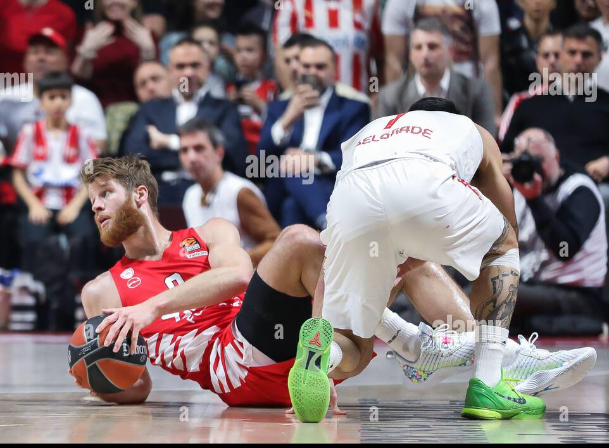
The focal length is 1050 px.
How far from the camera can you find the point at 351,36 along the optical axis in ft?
24.1

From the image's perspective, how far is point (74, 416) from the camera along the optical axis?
357cm

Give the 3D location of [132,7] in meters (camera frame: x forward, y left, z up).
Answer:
(7.63, 1.26, 1.59)

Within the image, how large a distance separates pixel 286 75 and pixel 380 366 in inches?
98.4

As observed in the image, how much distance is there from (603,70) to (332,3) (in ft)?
6.32

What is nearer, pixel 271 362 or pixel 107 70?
pixel 271 362

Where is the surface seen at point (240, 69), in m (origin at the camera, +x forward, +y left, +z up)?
(7.55, 0.46, 1.12)

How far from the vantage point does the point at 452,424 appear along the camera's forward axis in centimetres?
340

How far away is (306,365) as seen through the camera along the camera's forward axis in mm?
3314

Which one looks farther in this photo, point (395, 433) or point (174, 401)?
point (174, 401)

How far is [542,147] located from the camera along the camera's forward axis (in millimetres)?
6731

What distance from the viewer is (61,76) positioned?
23.8 ft

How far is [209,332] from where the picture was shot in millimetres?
3907

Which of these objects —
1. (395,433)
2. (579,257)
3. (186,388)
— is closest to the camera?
(395,433)

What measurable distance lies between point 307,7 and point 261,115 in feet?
2.72

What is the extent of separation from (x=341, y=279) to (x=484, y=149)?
712mm

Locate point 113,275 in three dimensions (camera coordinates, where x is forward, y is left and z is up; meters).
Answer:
(3.91, 0.72, -0.19)

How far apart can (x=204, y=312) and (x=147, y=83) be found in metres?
3.75

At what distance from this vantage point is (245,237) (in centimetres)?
691

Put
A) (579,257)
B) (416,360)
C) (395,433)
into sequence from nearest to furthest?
(395,433) → (416,360) → (579,257)

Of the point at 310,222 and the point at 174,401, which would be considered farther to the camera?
the point at 310,222

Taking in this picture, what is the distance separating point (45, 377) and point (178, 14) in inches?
145

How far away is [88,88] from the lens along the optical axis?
766cm
